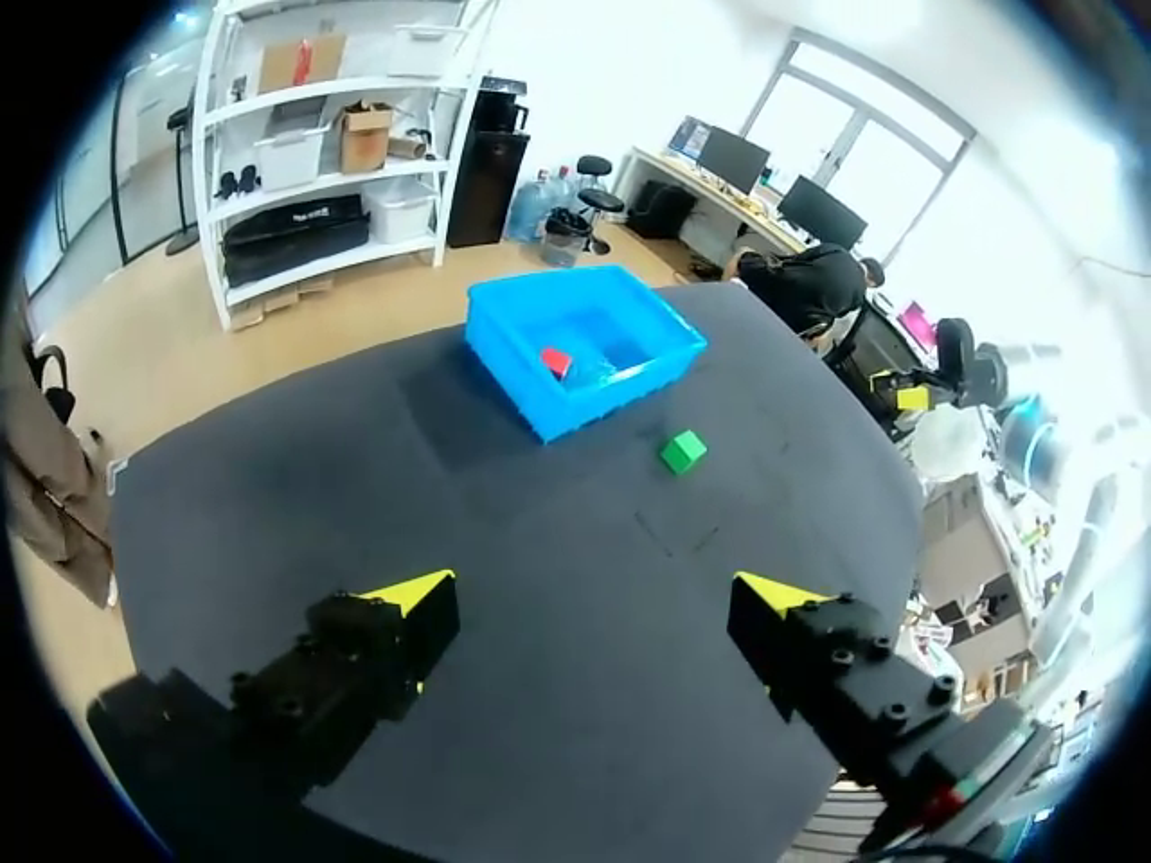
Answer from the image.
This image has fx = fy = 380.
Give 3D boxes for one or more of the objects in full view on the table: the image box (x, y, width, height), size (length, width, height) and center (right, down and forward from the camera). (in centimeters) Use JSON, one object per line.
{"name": "green cube", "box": [660, 430, 47, 45], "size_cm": [3.1, 3.1, 2.9], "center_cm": [10.8, 2.2, 37.6]}

